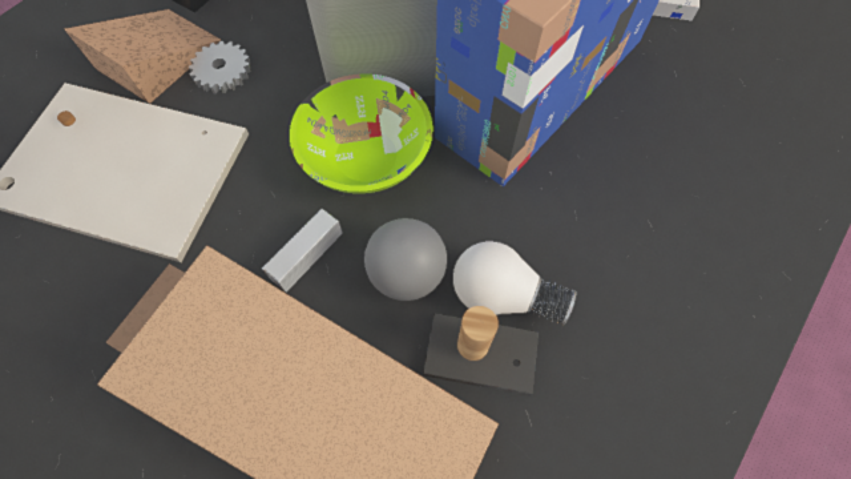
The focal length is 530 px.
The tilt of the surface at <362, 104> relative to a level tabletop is 52 deg.
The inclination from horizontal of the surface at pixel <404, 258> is 22 deg.
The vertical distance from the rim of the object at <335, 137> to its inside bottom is 0.03 m.
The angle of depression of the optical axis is 65 deg.
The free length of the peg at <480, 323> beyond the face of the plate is 0.05 m.
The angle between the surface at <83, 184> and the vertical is 90 deg.
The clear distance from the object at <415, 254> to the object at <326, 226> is 0.03 m.
